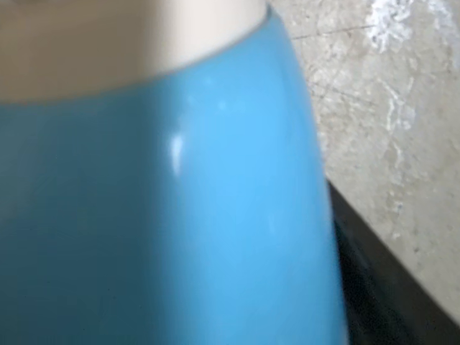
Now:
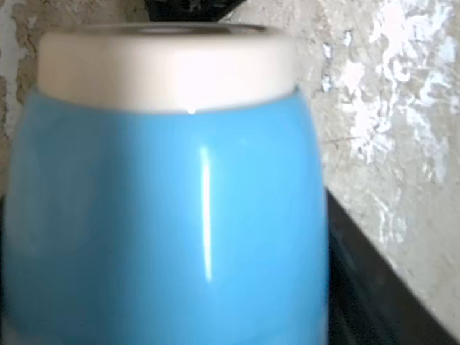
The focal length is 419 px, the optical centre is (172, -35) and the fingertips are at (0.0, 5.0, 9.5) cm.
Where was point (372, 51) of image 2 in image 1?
out of view
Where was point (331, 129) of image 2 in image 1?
[345, 17]
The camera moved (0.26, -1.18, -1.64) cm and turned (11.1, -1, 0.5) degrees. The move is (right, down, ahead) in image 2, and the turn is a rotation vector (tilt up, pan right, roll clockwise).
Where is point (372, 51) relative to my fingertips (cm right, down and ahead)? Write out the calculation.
In image 1: out of view, so can't triangulate
Estimated depth ≈ 13.7 cm
Right of the camera = (x - centre x) · depth / focal length = (372 - 172) · 13.7 / 419 = 6.5 cm
Down from the camera = (y - centre y) · depth / focal length = (51 - (-35)) · 13.7 / 419 = 2.8 cm
Offset = (right, down, depth) - fingertips = (6.5, 2.8, 13.7) - (0.0, 5.0, 9.5) = (6.5, -2.2, 4.2) cm
Is that point where the fingertips would close? no
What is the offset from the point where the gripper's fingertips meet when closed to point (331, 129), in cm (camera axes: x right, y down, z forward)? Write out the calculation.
In image 1: (345, 17)
Lens distortion: small
With the camera's turn undone = (345, 17) rotated by (-11.1, 1, -0.5) degrees = (362, 102)
Disparity in x = 362 - 331 = 31 px
Pixels from centre = 362 - 172 = 190 px
Depth = (focal length · move right - pixels from centre · move ahead) / disparity = (419 · 0.26 - 190 · (-1.64)) / 31 = (108.94 - (-311.6)) / 31 = 420.54 / 31 = 13.6 cm
Right of the camera ≈ 5.2 cm
Down from the camera ≈ 5.0 cm
Offset = (right, down, depth) - fingertips = (5.2, 5.0, 13.6) - (0.0, 5.0, 9.5) = (5.2, 0.0, 4.1) cm
Is that point where the fingertips would close? no
